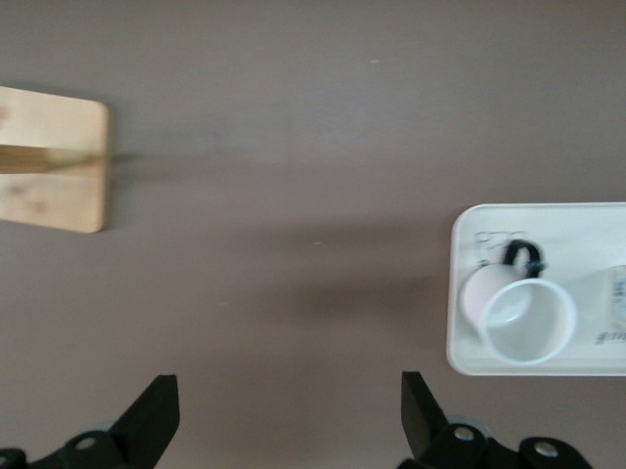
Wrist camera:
State whether the tray located at (462, 337) appears left or right of the gripper.
I'm going with right.

State whether the cup located at (528, 320) appears left or right of the gripper.
I'm going with right.

Approach-axis distance from fingertips to the tray located at (462, 337), please.
About 12.2 inches, forward only.

After a 20 inches push forward along its pointing axis, is the end effector still shy of the cup located at (528, 320)?
no

